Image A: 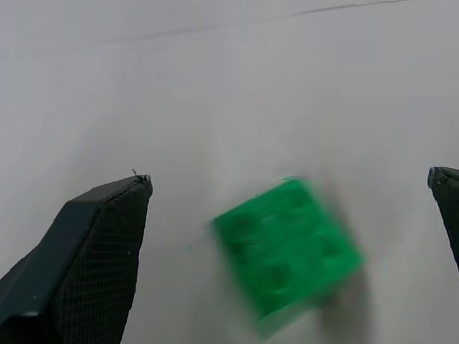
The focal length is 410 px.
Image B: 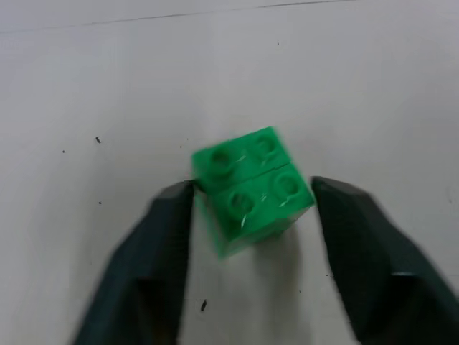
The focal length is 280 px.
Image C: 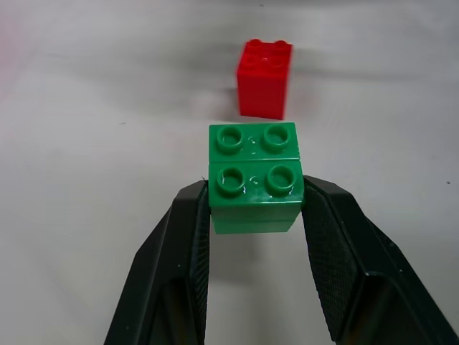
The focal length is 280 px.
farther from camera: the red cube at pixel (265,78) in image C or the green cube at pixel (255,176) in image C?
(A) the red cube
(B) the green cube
(A) the red cube
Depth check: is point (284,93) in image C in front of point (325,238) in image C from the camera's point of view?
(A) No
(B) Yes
(A) No
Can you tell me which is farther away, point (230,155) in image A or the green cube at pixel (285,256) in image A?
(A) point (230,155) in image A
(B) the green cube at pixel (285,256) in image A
(A) point (230,155) in image A
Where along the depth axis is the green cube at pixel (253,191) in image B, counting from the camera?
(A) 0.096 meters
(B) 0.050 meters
(A) 0.096 meters
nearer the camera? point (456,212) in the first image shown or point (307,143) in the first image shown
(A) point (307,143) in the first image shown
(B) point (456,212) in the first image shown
(B) point (456,212) in the first image shown
